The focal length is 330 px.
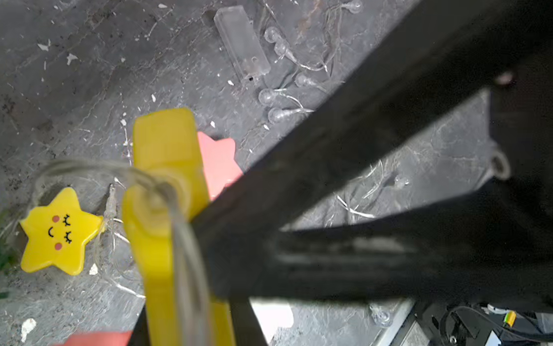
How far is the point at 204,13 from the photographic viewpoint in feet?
1.117

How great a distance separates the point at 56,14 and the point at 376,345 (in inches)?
16.09

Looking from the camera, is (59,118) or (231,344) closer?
(231,344)

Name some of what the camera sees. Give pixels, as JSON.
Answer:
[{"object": "clear battery box", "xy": [241, 43]}]

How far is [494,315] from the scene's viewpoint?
0.428m

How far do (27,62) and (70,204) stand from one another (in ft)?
0.403

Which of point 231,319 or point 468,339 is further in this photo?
point 468,339

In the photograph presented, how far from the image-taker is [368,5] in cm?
48.8

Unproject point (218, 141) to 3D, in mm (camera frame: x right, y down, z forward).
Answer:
(-57, -29, 312)

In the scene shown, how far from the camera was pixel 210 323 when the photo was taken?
0.226ft

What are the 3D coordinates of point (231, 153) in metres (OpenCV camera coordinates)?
(-0.044, -0.019, 0.317)

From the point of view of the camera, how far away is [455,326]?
0.394 metres

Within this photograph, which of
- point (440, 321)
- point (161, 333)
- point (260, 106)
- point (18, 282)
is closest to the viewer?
point (161, 333)

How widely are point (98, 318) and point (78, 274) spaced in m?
0.032

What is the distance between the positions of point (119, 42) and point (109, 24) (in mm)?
20

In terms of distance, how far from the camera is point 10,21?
0.232 metres

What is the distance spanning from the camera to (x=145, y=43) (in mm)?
296

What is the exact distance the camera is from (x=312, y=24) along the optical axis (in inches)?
16.57
